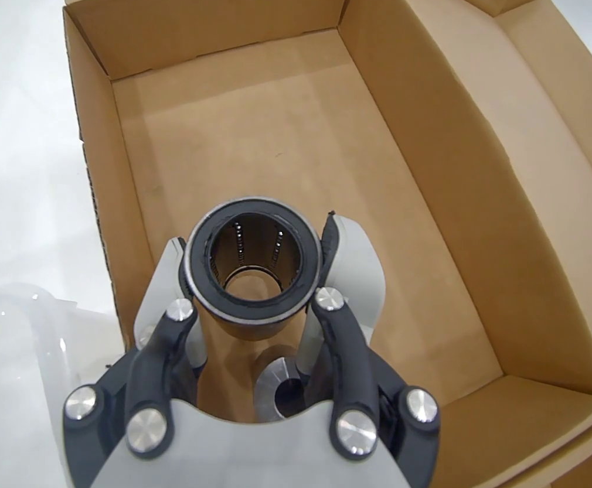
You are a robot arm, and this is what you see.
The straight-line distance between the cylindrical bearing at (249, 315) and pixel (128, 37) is nine inches.
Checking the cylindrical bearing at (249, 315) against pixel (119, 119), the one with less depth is the cylindrical bearing at (249, 315).
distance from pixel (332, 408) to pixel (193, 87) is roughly nine inches
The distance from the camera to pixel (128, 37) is seven inches.
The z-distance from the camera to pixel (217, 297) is four inches.
